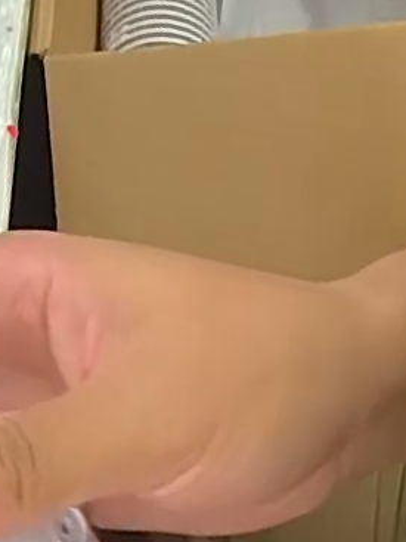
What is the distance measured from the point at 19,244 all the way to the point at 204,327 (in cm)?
4.7

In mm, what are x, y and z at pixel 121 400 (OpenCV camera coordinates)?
(-16, 26, 172)

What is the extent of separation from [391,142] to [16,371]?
1.201ft

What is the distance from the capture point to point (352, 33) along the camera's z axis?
0.496m

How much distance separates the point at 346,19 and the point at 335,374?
2.484 feet

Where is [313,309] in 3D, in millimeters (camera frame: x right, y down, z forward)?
(26, 9, 201)

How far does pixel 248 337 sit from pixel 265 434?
0.021 m

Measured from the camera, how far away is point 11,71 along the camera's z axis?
47.0 centimetres

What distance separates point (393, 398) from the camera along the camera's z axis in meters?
0.215

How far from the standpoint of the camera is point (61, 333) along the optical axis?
0.620 ft

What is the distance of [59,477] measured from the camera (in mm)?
168

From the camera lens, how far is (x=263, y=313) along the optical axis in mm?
194

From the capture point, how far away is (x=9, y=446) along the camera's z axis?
0.545 ft

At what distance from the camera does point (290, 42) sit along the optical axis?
1.643ft

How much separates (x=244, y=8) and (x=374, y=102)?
16.57 inches

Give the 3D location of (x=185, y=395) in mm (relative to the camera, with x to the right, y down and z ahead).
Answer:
(-4, 25, 175)

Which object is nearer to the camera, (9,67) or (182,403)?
(182,403)

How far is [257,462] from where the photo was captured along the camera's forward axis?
18.3cm
